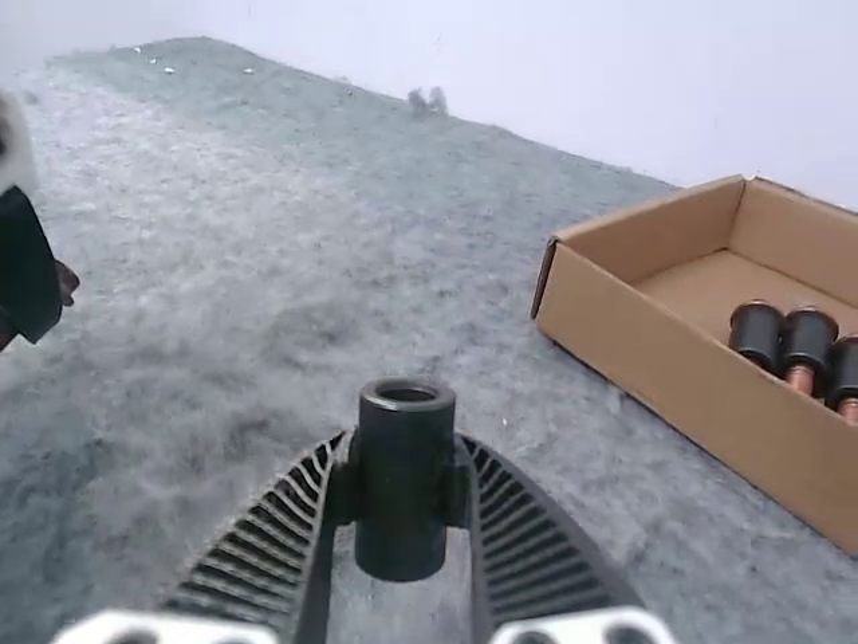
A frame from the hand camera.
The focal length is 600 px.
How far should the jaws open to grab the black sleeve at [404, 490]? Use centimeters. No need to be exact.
2 centimeters.
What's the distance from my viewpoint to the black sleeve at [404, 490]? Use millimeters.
113 millimeters.
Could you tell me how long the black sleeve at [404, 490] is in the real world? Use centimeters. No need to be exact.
4 centimeters.
